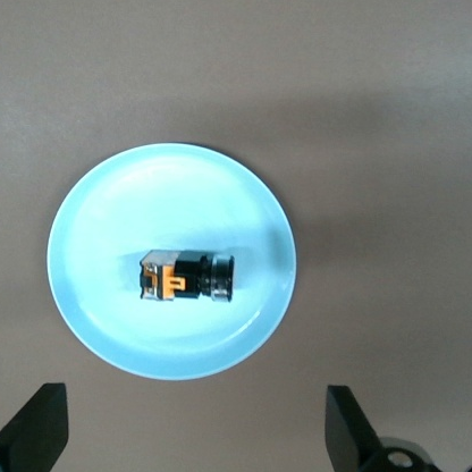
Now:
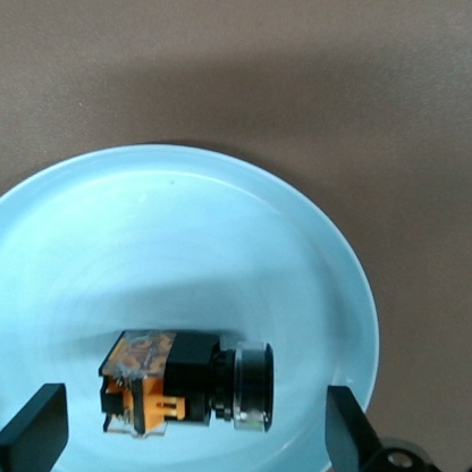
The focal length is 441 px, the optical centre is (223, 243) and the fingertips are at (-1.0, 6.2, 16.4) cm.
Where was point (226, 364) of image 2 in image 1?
[208, 264]
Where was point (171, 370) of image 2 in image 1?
[178, 264]
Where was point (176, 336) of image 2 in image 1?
[181, 252]
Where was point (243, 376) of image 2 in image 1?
[216, 270]
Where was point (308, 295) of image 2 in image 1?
[258, 235]
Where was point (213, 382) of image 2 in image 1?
[201, 272]
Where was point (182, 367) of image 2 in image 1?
[184, 262]
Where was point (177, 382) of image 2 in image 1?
[181, 270]
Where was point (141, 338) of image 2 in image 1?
[161, 252]
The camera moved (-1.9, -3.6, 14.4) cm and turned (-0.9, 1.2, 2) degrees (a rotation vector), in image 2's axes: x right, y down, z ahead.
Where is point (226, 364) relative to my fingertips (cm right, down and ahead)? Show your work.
In image 1: (208, 264)
Lens distortion: small
Corrected for the turn = (208, 264) rotated by (0.9, -1.2, -2) degrees = (199, 258)
Parallax in y = 258 - 364 = -106 px
Pixels from centre = 258 - 243 = 15 px
Depth = (focal length * move down - pixels from centre * move ahead) / parallax = (441 * (-3.6) - 15 * 14.4) / (-106) = (-1587.6 - 216) / (-106) = -1803.6 / (-106) = 17.0 cm
Right of the camera = (x - centre x) * depth / focal length = (226 - 223) * 17.0 / 441 = 0.1 cm
Down from the camera = (y - centre y) * depth / focal length = (364 - 243) * 17.0 / 441 = 4.7 cm
From the fingertips = (right, down, depth) - fingertips = (0.1, 4.7, 17.0) - (-1.0, 6.2, 16.4) = (1.1, -1.5, 0.6) cm
Between the fingers? maybe
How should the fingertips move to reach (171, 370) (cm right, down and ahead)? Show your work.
In image 1: (178, 264)
Lens distortion: small
Corrected for the turn = (178, 264) rotated by (0.9, -1.2, -2) degrees = (169, 259)
Parallax in y = 259 - 370 = -111 px
Pixels from centre = 259 - 243 = 16 px
Depth = (focal length * move down - pixels from centre * move ahead) / parallax = (441 * (-3.6) - 16 * 14.4) / (-111) = (-1587.6 - 230.4) / (-111) = -1818 / (-111) = 16.4 cm
Right of the camera = (x - centre x) * depth / focal length = (171 - 223) * 16.4 / 441 = -1.9 cm
Down from the camera = (y - centre y) * depth / focal length = (370 - 243) * 16.4 / 441 = 4.7 cm
From the fingertips = (right, down, depth) - fingertips = (-1.9, 4.7, 16.4) - (-1.0, 6.2, 16.4) = (-0.9, -1.5, 0.0) cm
Between the fingers? maybe
